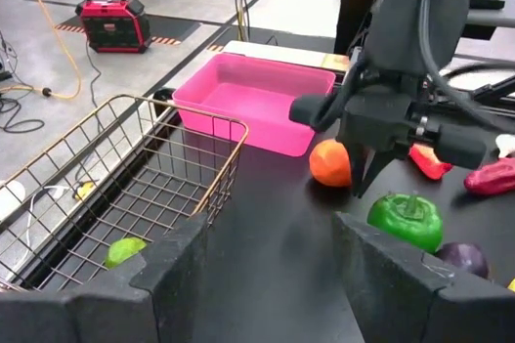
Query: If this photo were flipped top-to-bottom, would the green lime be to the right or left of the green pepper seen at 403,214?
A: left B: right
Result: A
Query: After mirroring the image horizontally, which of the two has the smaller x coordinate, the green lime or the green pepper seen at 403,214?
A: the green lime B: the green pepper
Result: B
